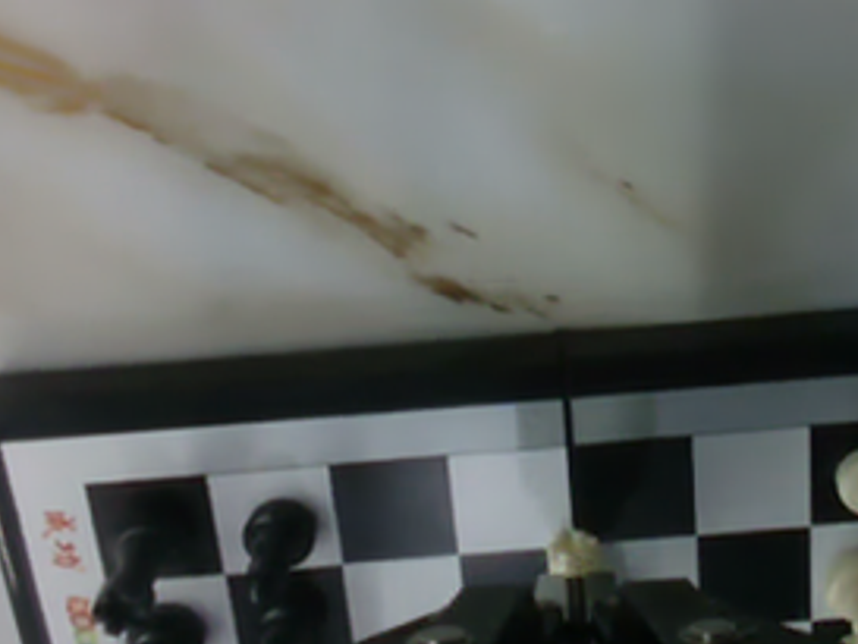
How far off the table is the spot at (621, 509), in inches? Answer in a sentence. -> It's 0.6 in up.
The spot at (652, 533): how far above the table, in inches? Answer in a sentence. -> Its height is 0.6 in.
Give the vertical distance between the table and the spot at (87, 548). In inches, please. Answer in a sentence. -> It's 0.6 in up.
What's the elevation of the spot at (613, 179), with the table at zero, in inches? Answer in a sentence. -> It's 0.0 in up.
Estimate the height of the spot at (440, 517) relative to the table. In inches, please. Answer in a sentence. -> Its height is 0.6 in.
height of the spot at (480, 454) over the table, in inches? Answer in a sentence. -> Its height is 0.6 in.
